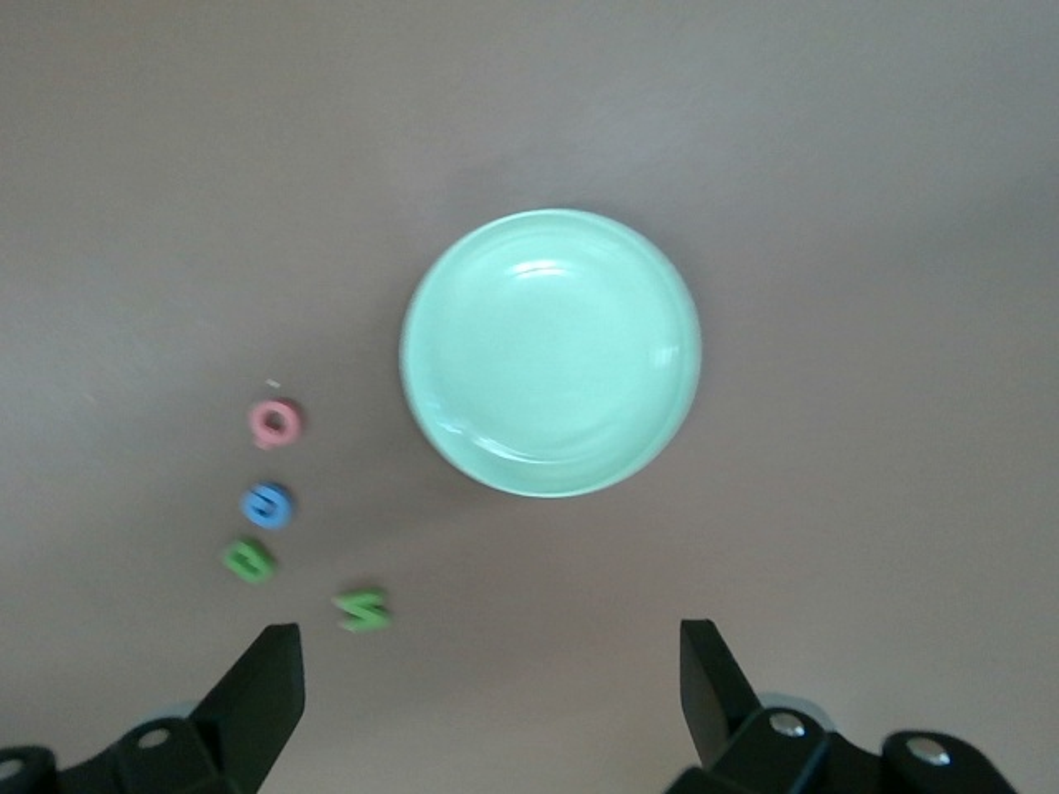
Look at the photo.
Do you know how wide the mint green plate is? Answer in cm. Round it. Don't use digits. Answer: twenty centimetres
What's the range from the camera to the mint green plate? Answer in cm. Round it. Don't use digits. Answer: forty-six centimetres
